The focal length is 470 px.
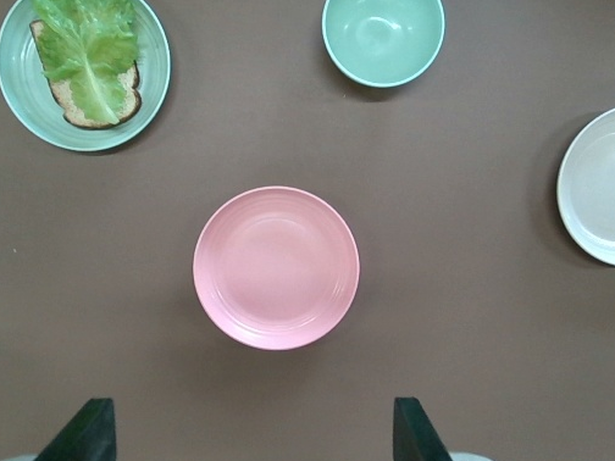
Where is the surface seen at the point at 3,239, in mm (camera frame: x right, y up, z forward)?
(-377, -11, 564)

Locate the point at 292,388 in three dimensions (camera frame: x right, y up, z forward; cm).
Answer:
(-2.0, -20.2, 60.3)

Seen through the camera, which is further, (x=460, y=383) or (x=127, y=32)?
(x=460, y=383)

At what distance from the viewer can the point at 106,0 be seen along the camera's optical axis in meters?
0.524

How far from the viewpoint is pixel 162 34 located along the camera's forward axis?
53.6 cm

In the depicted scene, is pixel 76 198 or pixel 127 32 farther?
pixel 76 198

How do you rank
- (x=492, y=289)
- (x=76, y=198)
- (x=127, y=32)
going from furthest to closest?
(x=492, y=289), (x=76, y=198), (x=127, y=32)

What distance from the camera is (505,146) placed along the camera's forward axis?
23.20 inches

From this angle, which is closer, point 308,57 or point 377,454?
point 308,57

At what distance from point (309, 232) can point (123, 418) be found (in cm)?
33.8

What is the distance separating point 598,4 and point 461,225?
1.015 ft

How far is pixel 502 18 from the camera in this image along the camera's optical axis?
575 mm

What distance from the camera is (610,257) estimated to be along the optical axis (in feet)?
1.921

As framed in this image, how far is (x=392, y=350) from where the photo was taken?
1.987ft

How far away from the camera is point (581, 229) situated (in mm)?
588

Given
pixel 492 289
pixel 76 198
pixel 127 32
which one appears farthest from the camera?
pixel 492 289

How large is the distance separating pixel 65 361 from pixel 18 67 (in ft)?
1.189

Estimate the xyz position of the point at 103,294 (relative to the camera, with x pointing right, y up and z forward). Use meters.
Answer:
(-0.256, -0.080, 0.578)

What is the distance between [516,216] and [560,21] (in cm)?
24.0

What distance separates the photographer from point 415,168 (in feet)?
1.923

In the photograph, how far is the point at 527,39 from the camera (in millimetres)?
579

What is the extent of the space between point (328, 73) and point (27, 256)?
43.4cm

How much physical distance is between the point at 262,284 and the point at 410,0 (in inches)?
14.79
